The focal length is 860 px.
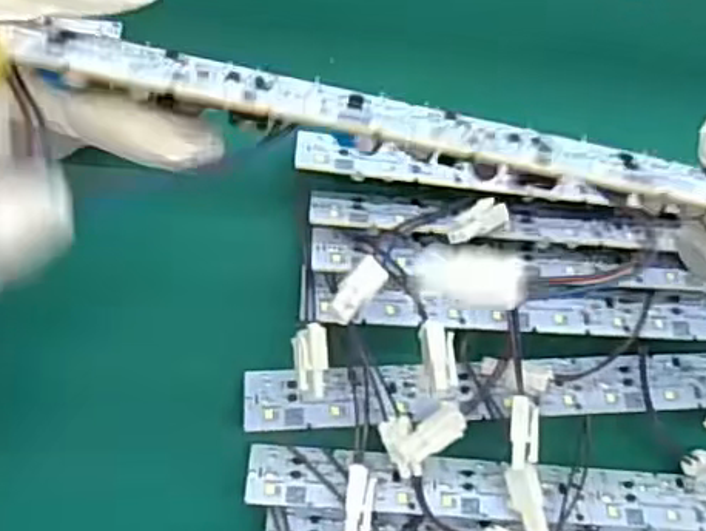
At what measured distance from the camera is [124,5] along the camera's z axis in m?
0.19

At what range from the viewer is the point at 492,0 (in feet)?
1.17

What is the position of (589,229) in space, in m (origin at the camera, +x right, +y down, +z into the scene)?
(0.091, -0.014, 0.325)

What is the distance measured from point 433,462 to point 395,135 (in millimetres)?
176

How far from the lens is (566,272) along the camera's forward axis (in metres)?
0.33

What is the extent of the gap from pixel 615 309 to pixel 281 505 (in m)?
0.15

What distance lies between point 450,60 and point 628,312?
12.5 cm

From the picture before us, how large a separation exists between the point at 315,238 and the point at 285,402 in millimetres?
61

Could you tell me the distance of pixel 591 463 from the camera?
12.96 inches

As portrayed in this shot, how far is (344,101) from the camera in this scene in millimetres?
195

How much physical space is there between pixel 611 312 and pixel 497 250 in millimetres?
51

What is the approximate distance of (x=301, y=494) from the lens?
313 millimetres

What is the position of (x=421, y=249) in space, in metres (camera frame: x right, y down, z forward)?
(0.027, -0.006, 0.326)

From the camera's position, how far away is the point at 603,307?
0.33 m

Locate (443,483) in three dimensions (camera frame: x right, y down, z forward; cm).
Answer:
(3.5, 8.3, 32.1)

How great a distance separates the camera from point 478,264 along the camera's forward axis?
325 mm

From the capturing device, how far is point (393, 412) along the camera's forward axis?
1.026ft
